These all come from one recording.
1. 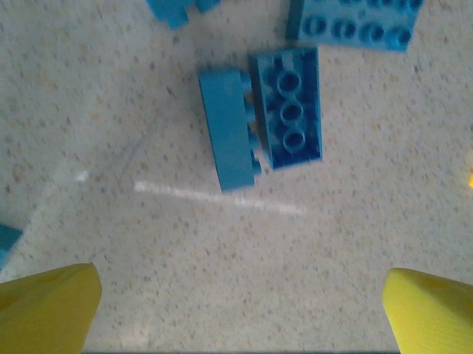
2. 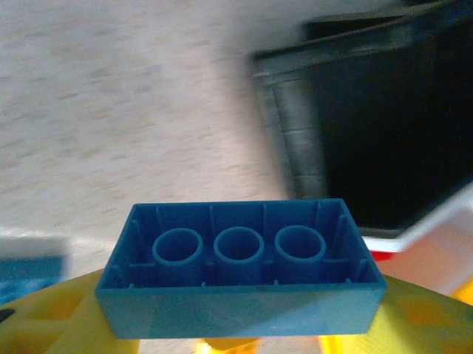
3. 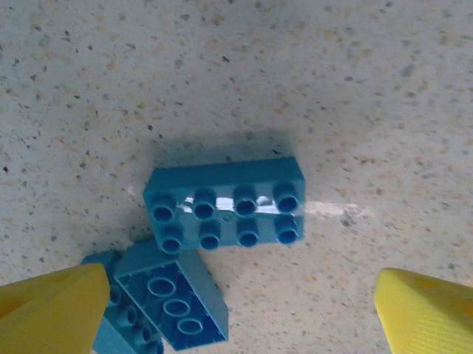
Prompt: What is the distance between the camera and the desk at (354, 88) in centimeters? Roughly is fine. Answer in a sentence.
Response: The camera is separated from the desk at (354, 88) by 11 centimetres.

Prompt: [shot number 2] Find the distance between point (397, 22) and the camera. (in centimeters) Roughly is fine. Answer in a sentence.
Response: Relative to the camera, point (397, 22) sits at a depth of 11 centimetres.

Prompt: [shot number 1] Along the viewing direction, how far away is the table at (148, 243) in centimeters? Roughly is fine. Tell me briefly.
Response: The depth of the table at (148, 243) is 20 centimetres.

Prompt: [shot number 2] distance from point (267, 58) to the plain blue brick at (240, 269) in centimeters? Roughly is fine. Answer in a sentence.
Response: distance from point (267, 58) to the plain blue brick at (240, 269) is roughly 11 centimetres

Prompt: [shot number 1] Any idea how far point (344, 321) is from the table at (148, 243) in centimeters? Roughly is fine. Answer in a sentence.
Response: In the real scene, point (344, 321) and the table at (148, 243) are separated by 21 centimetres, point to point.

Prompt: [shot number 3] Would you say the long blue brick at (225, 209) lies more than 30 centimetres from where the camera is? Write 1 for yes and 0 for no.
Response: 0

